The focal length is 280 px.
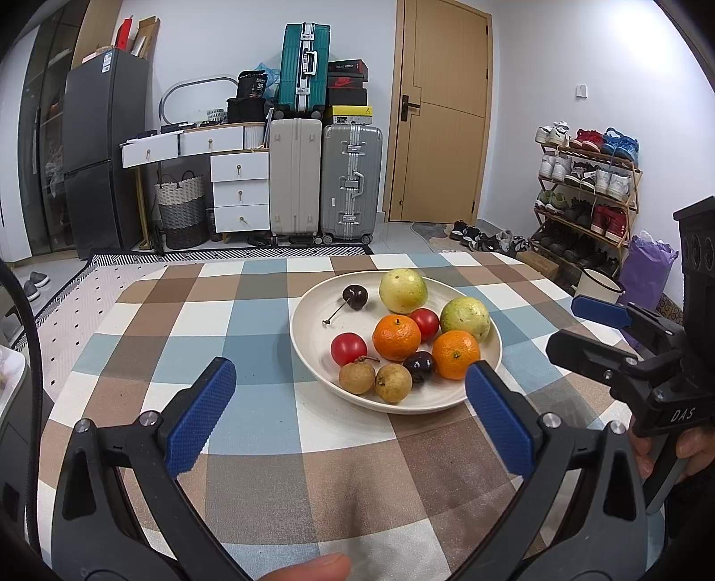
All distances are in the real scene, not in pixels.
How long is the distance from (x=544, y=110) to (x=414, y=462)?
8.360 ft

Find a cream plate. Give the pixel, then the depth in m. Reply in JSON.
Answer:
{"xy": [308, 344], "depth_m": 0.265}

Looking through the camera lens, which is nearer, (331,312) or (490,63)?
(331,312)

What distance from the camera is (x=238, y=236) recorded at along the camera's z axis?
184.6 cm

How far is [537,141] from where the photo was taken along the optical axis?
1.365 metres

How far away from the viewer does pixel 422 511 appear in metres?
0.131

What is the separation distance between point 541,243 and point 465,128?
1.371 m

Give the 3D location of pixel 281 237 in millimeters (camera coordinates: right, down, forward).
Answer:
(-476, -303, 1852)

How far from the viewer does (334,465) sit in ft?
0.541

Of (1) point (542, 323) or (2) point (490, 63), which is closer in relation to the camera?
(1) point (542, 323)

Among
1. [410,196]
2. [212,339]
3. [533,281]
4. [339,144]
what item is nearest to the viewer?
[212,339]

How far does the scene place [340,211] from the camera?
5.876 feet

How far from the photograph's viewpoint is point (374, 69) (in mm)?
1799

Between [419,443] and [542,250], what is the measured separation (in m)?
1.852

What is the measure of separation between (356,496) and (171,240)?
6.826 ft

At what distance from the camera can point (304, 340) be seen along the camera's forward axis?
0.877 feet

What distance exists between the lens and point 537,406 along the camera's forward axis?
0.206 meters

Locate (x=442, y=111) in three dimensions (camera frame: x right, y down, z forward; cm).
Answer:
(83.1, -152.9, 205.0)
